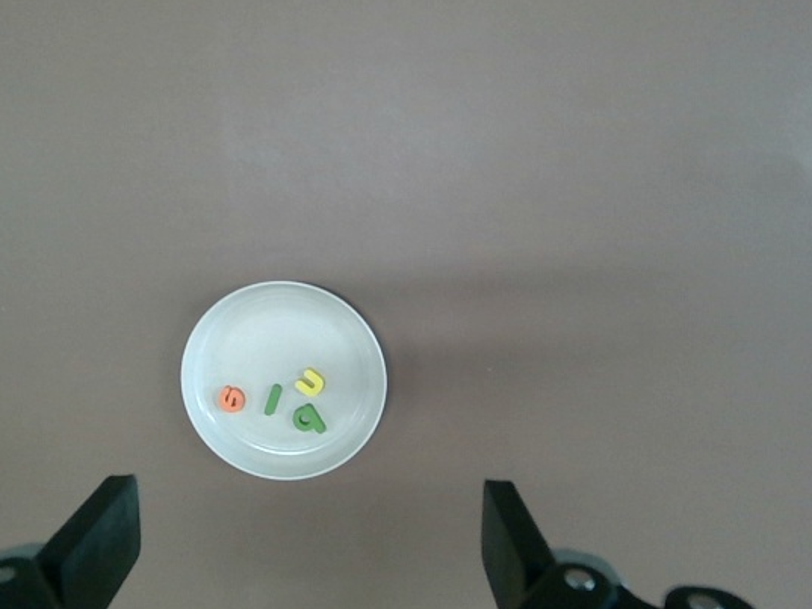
What is the distance between the camera and the beige plate at 260,330? (Unit: centimetres) Answer: Around 57.8 centimeters
Looking at the gripper, is the beige plate at 260,330 off to its left or its right? Answer: Left
